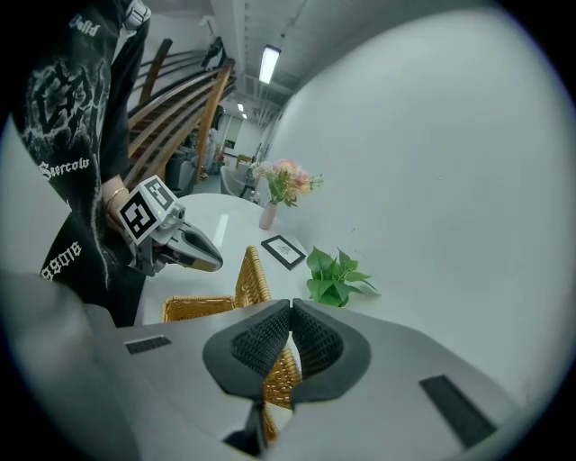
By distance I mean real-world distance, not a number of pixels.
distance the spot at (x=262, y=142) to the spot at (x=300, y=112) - 9.9 feet
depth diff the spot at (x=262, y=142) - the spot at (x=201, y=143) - 5.1 feet
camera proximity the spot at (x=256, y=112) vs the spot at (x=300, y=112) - The spot at (x=300, y=112)
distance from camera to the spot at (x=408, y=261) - 0.8 feet
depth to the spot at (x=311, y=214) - 2.1 feet
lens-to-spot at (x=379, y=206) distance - 1.1 feet
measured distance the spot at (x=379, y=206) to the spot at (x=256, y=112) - 16.4 feet
